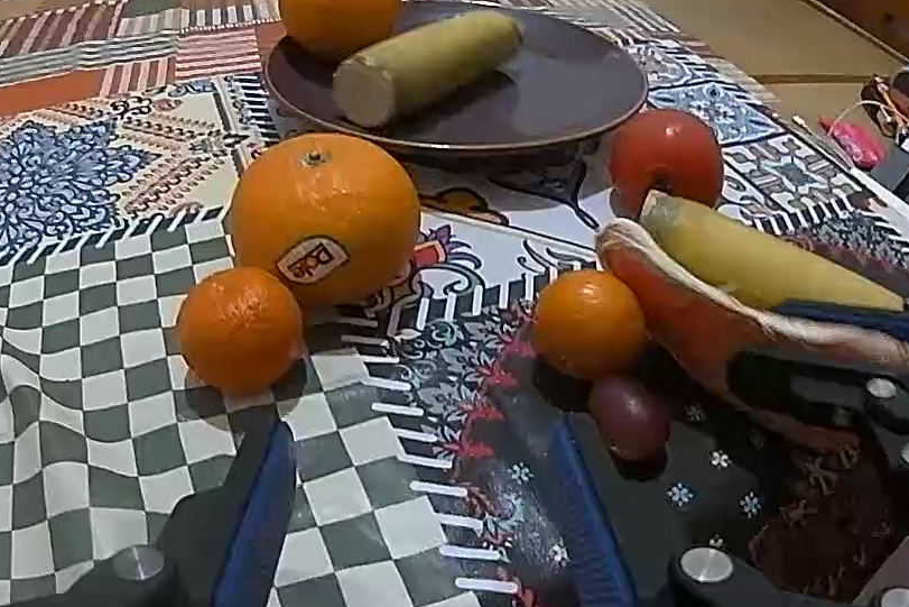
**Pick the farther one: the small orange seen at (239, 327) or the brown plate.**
brown plate

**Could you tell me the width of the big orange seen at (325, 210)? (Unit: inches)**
2.3

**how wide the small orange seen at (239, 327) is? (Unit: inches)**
1.4

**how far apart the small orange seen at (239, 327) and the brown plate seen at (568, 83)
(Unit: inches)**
9.6

